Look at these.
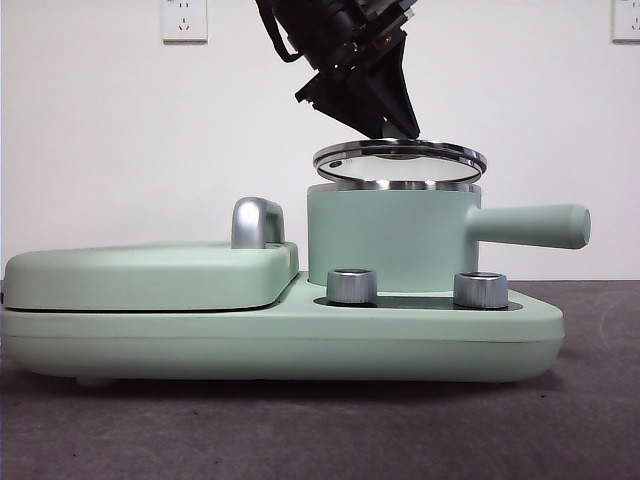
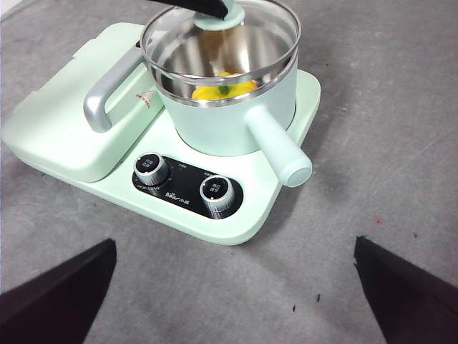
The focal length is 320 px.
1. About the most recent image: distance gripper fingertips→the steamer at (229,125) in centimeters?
~21.0 centimetres
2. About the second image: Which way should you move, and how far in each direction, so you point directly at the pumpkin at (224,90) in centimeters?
left 1.0 centimetres / up 3.4 centimetres
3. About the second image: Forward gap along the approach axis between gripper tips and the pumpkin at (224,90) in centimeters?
~20.0 centimetres
